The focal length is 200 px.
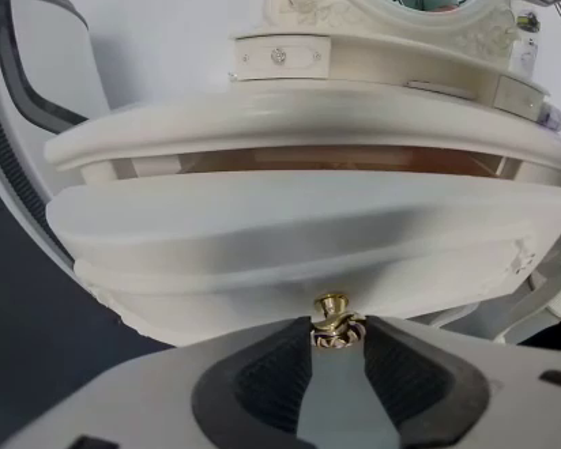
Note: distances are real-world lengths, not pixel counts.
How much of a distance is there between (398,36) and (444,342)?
1.845ft

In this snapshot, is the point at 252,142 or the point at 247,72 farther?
the point at 247,72

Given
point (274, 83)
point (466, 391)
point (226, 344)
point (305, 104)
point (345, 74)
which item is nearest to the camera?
point (466, 391)

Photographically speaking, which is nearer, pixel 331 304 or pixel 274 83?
pixel 331 304

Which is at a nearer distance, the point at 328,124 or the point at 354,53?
the point at 328,124

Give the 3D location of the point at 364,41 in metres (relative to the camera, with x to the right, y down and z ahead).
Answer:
(0.134, -0.345, 0.281)

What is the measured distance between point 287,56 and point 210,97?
0.978ft

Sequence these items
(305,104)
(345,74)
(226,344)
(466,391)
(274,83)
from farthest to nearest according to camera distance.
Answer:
(345,74) → (274,83) → (305,104) → (226,344) → (466,391)

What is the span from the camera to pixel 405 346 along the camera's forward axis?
67 millimetres

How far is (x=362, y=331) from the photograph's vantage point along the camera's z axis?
0.096 metres

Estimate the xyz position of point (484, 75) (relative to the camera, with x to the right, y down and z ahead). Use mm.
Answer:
(440, -353, 253)

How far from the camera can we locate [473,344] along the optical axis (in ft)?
0.168

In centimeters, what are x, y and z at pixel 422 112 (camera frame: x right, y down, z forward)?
(8.5, -7.2, 9.8)

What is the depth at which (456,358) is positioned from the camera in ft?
0.158

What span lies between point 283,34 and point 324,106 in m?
0.322

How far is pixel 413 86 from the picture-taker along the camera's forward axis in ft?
1.129

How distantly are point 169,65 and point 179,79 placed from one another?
46 millimetres

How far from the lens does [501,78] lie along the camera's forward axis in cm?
21.5

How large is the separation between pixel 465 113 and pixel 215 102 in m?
0.164

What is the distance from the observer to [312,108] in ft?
0.345

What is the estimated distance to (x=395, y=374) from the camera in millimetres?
72

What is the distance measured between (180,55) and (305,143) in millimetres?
550

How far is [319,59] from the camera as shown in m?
0.305
